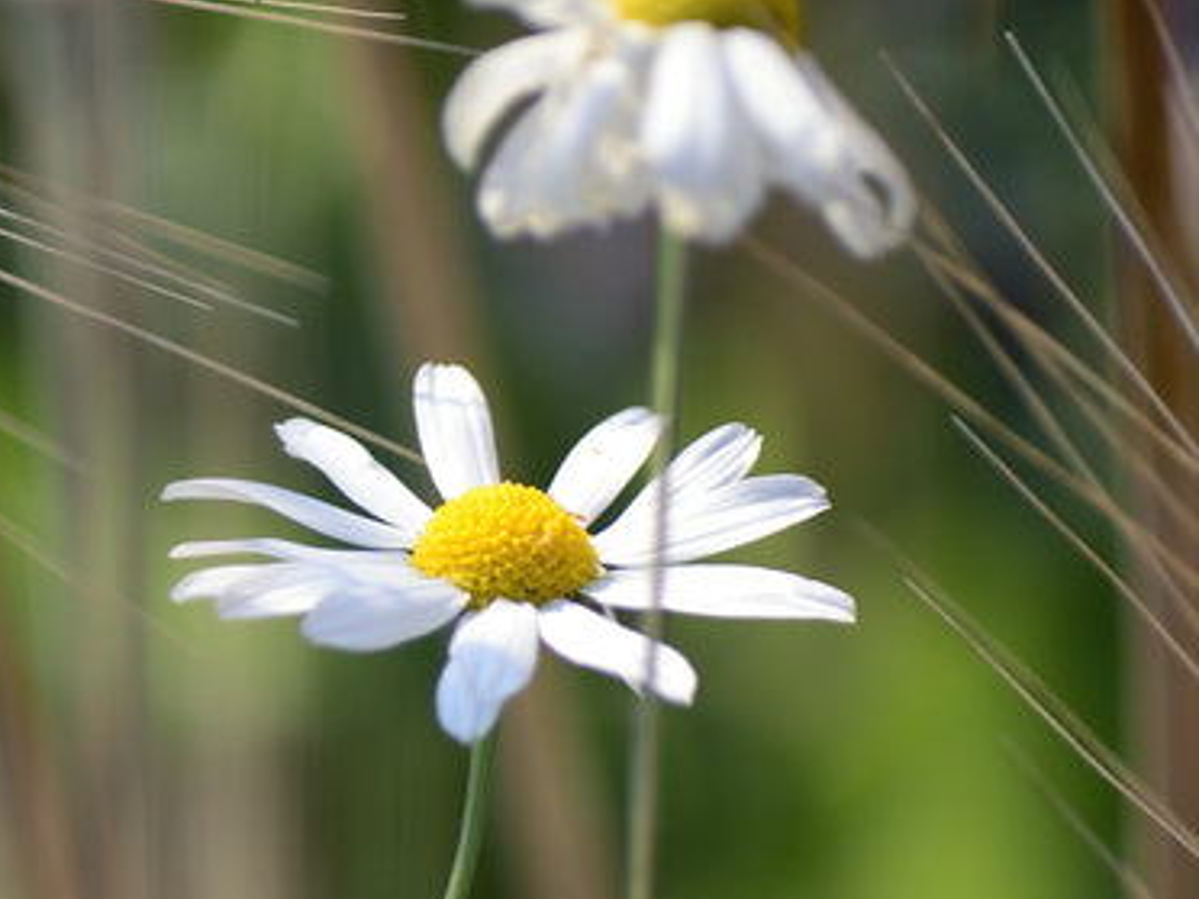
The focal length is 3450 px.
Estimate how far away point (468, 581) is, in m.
0.160
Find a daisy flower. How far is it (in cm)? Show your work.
Location: (510, 549)
Endpoints: (175, 549), (846, 594)
Size in the image = √((846 - 175)² + (594 - 549)²) = 673 px
Real size ≈ 3.1 cm
Depth = focal length × real size / size in the image = 3450 × 3.1 / 673 = 15.9 cm
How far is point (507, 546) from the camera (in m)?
0.162
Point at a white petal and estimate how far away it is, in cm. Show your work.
Location: (733, 594)
Endpoints: (604, 584), (852, 600)
Size in the image = √((852 - 604)² + (600 - 584)²) = 249 px
Real size ≈ 1.1 cm
Depth = focal length × real size / size in the image = 3450 × 1.1 / 249 = 15.2 cm
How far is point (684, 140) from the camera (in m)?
0.148
